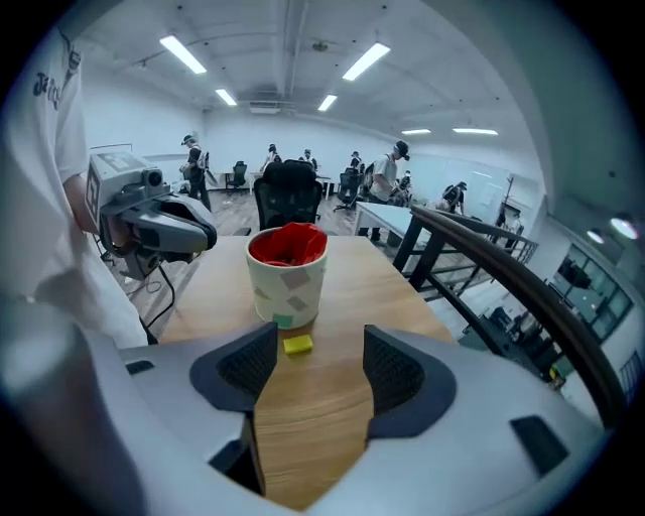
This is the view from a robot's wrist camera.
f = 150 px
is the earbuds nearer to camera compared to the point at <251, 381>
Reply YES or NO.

I don't see the earbuds anywhere in the frame.

Compare the point at <315, 378> with the point at <371, 380>: which one is closer to the camera?

The point at <371, 380>

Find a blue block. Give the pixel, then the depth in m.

I'd need a view that shows the blue block, and this one doesn't.

